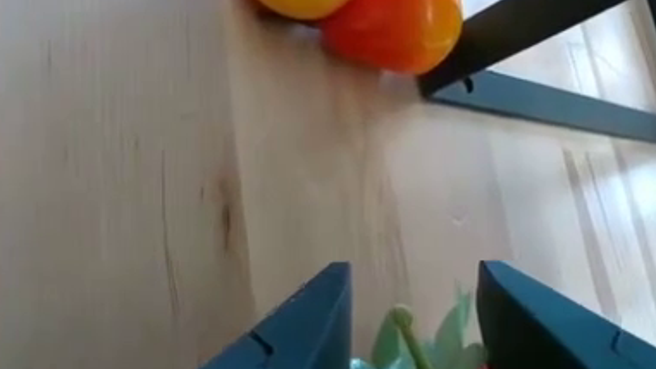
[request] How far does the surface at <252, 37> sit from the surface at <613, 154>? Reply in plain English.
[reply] Roughly 157 mm.
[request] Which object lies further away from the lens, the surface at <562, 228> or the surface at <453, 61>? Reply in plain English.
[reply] The surface at <562, 228> is further away.
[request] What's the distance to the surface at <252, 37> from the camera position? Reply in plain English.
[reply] Roughly 116 mm from the viewpoint.
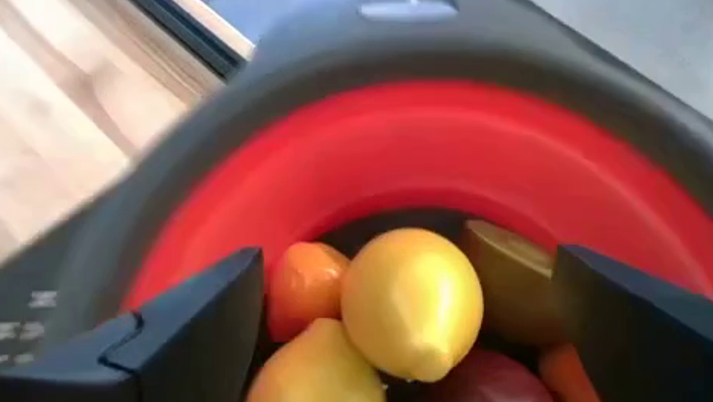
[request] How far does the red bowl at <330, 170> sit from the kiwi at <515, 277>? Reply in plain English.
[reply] Roughly 70 mm.
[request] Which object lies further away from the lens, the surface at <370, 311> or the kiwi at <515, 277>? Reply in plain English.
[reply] The kiwi at <515, 277> is further away.
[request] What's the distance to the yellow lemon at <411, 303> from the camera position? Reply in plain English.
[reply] Roughly 132 mm from the viewpoint.
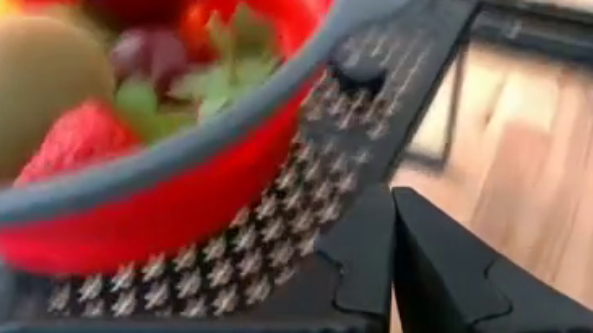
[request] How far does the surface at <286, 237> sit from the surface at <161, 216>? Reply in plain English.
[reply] Roughly 57 mm.
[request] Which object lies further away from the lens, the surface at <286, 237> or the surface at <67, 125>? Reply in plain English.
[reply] The surface at <286, 237> is further away.
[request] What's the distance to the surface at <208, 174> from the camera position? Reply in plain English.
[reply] Roughly 151 mm from the viewpoint.
